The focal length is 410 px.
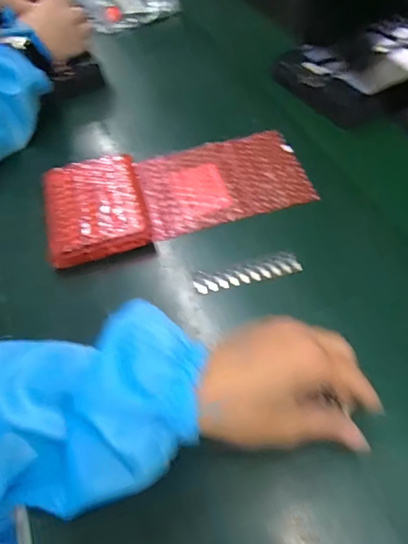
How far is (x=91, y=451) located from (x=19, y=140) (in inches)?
14.81

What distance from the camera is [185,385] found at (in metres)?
0.243

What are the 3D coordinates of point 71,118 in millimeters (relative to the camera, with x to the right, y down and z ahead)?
(-170, -199, 557)

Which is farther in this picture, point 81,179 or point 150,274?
point 81,179

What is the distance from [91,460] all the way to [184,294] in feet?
0.527

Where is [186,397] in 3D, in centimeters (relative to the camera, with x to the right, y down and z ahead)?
(-0.9, 7.2, 24.0)

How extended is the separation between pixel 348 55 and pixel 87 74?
35.3cm

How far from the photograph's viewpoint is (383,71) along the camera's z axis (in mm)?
541

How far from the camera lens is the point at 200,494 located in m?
0.292

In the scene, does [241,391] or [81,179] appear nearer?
[241,391]

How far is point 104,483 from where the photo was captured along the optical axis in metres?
0.252

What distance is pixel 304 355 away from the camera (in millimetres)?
236

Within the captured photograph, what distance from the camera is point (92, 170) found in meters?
0.443

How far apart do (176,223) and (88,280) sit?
101mm

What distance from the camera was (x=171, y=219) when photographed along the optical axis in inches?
16.77

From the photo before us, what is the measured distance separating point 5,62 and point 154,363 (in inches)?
15.54

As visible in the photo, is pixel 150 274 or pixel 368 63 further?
pixel 368 63

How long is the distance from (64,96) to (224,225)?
0.999 feet

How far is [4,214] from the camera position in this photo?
1.531 feet

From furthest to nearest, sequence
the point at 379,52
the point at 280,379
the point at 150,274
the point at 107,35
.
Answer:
the point at 107,35
the point at 379,52
the point at 150,274
the point at 280,379

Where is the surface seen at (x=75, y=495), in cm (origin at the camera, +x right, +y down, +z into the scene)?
(-7.8, 13.7, 26.2)

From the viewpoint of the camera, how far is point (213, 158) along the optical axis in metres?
0.459

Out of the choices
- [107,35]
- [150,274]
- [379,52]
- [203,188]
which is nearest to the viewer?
[150,274]
